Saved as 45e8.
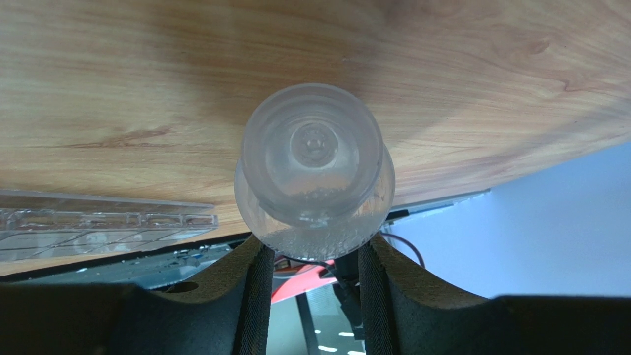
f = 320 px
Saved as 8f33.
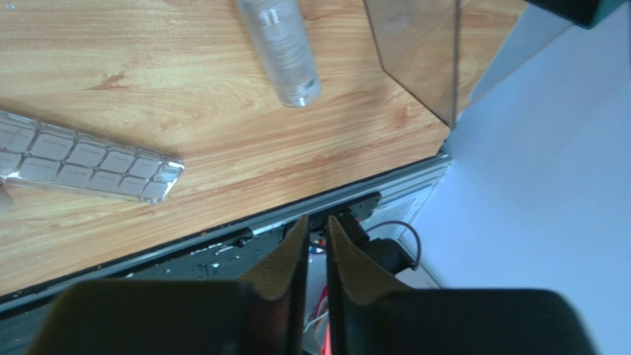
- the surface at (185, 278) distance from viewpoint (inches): 17.1
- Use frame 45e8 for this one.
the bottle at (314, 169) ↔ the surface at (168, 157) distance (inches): 1.8
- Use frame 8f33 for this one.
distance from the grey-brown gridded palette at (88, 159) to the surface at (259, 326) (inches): 10.0
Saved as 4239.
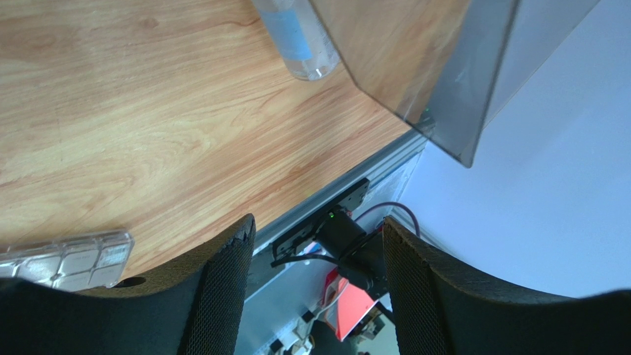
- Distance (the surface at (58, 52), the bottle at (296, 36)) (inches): 4.6
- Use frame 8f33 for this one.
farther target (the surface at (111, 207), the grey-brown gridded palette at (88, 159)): surface at (111, 207)
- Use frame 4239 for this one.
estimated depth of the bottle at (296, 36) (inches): 7.4
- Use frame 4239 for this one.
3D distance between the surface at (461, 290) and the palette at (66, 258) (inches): 9.1
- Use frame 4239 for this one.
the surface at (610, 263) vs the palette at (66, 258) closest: palette at (66, 258)
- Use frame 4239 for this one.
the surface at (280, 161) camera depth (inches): 12.9
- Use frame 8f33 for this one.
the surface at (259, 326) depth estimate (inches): 1.6
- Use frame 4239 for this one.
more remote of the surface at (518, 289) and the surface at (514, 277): surface at (514, 277)
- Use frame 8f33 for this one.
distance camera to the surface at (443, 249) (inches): 29.7
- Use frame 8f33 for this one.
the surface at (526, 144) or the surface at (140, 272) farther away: surface at (526, 144)
